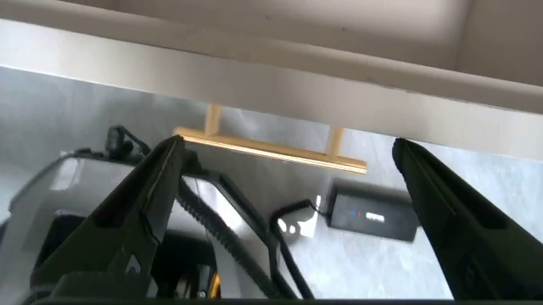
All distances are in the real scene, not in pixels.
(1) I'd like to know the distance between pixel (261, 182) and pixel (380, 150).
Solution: 12.3 inches
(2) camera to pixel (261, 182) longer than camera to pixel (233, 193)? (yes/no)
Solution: Yes
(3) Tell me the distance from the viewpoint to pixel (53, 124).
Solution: 27.8 inches
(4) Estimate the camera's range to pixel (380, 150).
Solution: 27.1 inches
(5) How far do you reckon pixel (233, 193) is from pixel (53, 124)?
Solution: 22.0 inches
